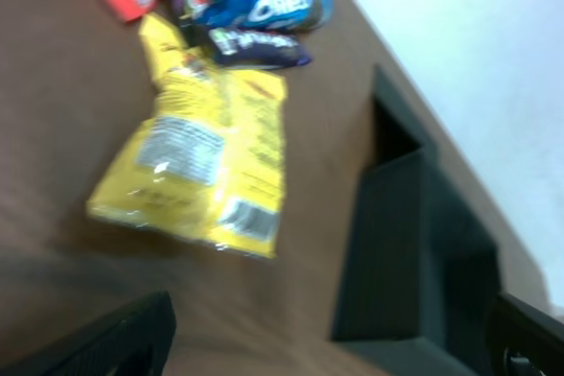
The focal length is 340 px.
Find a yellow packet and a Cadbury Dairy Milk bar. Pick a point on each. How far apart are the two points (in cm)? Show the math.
Yellow packet: at (192, 183), depth ≈ 18.0 cm
Cadbury Dairy Milk bar: at (241, 48), depth ≈ 25.8 cm
Offset in the image plane ≈ 10.4 cm
Depth offset = 25.8 - 18.0 = 7.8 cm
Straight-line distance = √(offset in the image plane² + depth offset²) = √(10.4² + 7.8²) = 13.0 cm
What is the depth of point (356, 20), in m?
0.525
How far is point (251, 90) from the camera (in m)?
0.247
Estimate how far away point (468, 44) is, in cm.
59.4
